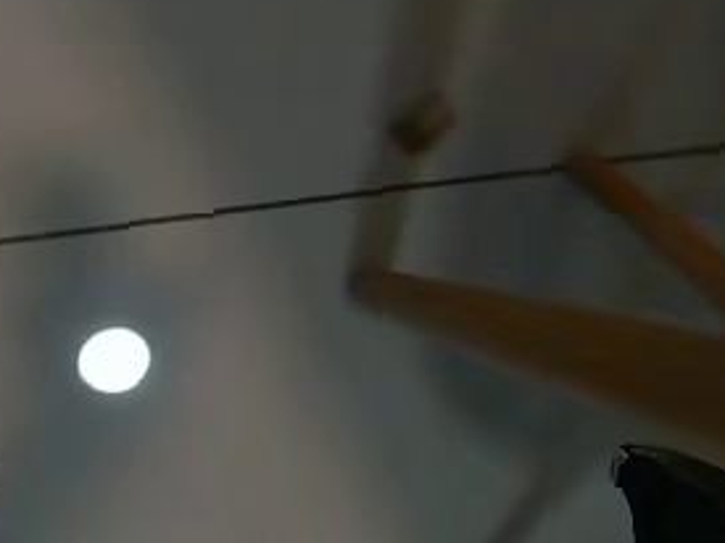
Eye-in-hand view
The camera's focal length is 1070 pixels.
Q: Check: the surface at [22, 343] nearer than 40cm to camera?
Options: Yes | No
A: No
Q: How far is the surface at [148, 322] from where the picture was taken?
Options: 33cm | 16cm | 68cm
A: 68cm
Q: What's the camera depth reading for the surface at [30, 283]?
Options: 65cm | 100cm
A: 65cm
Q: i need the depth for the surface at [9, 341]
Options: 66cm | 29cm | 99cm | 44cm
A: 66cm
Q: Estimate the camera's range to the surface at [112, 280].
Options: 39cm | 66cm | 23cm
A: 66cm
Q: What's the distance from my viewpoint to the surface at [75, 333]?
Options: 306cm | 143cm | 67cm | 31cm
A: 67cm
